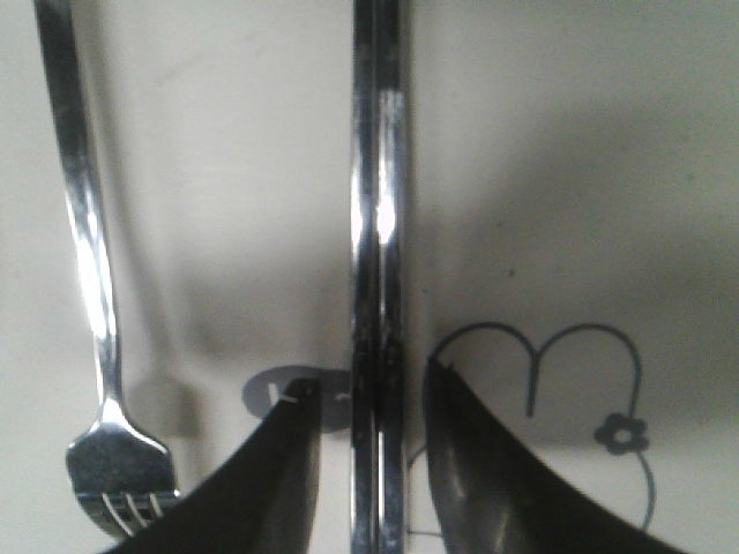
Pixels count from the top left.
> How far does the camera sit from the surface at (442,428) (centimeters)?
It's about 9.8cm away.
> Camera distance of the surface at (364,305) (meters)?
Around 0.123m.
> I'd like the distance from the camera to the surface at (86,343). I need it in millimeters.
Maybe 130mm.
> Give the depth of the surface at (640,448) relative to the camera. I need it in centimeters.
Looks like 13.1cm.
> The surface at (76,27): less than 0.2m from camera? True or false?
true
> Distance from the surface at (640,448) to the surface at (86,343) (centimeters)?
I'd say 12.9cm.
